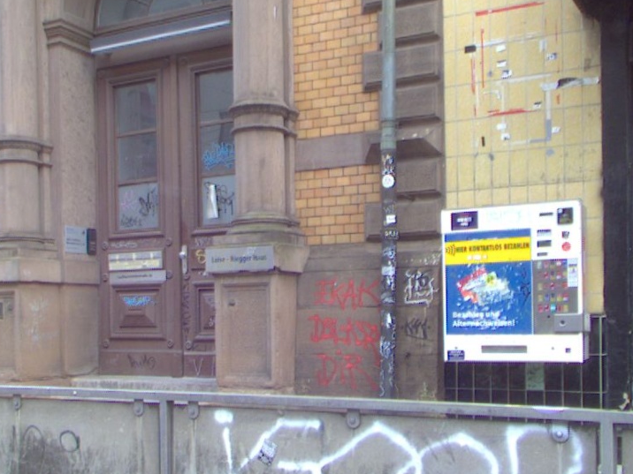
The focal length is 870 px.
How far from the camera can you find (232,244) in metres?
6.81

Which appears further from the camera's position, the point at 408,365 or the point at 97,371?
the point at 97,371

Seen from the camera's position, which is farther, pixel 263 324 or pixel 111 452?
pixel 263 324

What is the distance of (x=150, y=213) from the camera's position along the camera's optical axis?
849cm

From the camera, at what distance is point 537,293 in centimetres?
584

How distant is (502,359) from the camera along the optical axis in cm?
595

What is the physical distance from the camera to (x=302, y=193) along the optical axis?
7.17 meters

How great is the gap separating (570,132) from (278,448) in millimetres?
3590

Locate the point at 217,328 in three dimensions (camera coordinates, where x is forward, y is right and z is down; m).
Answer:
(7.03, -0.81, 0.72)

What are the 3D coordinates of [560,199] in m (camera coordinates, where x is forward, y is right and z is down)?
(6.35, 1.71, -0.25)

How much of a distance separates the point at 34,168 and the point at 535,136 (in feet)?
14.8

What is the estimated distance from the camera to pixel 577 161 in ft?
20.8

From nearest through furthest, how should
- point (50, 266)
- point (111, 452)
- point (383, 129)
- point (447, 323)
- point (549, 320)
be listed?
point (111, 452), point (549, 320), point (447, 323), point (383, 129), point (50, 266)

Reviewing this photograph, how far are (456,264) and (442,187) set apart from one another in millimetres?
741

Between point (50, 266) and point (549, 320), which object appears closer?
point (549, 320)

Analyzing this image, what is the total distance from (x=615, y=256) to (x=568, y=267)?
56cm

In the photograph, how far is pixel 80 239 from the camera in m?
8.40

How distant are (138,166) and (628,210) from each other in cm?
531

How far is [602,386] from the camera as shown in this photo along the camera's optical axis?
6.00 m

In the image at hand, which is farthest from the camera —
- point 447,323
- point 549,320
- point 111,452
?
point 447,323

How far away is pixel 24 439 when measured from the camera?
4.58m

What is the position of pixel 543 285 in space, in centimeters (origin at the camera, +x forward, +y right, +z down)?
(584, 148, 32)

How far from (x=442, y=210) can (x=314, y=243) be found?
1100 millimetres
